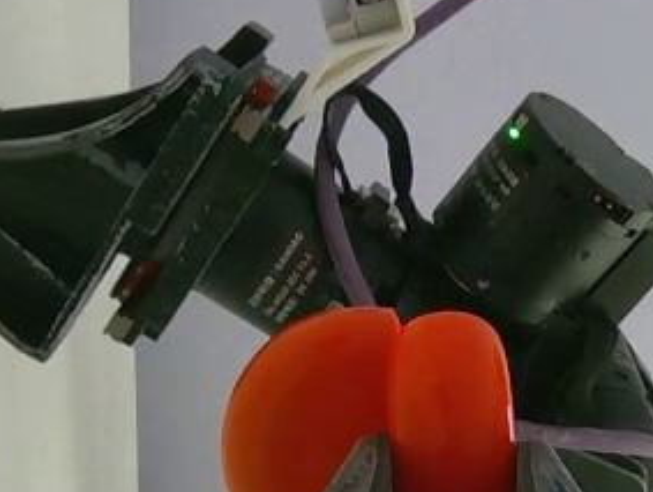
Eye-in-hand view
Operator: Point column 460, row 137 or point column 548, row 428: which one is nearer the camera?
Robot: In this photo, of point column 460, row 137 and point column 548, row 428, the one closer to the camera is point column 548, row 428.
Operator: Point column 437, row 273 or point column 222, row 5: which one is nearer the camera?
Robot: In this photo, of point column 437, row 273 and point column 222, row 5, the one closer to the camera is point column 437, row 273.
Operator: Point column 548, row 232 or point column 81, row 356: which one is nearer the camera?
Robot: In this photo, of point column 548, row 232 and point column 81, row 356, the one closer to the camera is point column 548, row 232.
